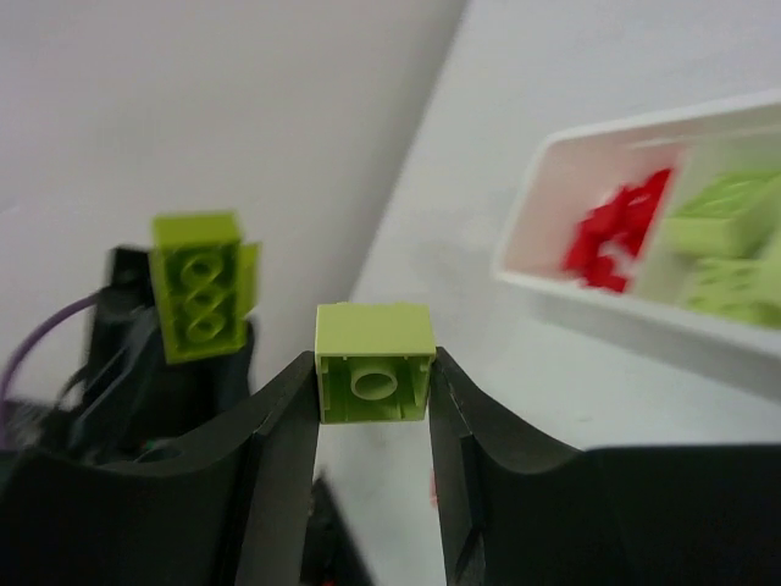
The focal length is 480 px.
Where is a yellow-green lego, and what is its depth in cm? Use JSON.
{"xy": [375, 350], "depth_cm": 12.8}
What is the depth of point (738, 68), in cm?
25.9
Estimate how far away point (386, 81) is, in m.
0.75
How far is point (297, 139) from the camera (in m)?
0.71
